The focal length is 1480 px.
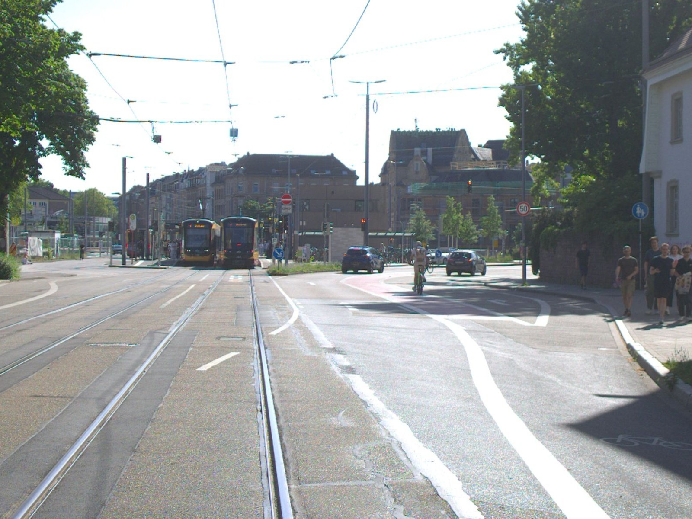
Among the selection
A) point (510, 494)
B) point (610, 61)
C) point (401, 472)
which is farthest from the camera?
point (610, 61)

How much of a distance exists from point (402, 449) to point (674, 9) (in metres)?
60.8

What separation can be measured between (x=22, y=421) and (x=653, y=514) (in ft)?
19.4

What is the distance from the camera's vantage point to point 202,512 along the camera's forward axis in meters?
8.44

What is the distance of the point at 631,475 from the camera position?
400 inches

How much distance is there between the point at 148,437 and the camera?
38.4 ft

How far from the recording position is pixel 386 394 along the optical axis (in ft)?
50.8

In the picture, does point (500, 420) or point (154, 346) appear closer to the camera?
point (500, 420)

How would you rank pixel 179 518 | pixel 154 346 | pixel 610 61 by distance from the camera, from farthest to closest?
pixel 610 61 → pixel 154 346 → pixel 179 518

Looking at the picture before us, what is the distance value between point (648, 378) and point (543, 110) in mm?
50024

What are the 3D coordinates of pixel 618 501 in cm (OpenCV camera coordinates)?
(166, 146, 904)

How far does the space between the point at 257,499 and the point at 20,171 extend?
58463 millimetres

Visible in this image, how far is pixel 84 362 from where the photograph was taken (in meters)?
18.6

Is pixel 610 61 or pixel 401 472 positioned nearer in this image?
pixel 401 472

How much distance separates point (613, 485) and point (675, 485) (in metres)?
0.53

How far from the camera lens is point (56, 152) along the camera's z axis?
63.8 m

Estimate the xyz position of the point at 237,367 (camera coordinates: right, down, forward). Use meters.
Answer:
(-1.33, 1.32, 18.22)

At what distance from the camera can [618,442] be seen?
12314 mm

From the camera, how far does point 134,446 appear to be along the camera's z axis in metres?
11.1

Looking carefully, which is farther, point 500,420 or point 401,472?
point 500,420

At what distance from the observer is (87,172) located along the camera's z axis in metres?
66.1

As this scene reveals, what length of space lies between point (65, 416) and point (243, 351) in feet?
26.2

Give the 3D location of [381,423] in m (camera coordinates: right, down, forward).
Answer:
(0.30, 1.39, 12.70)
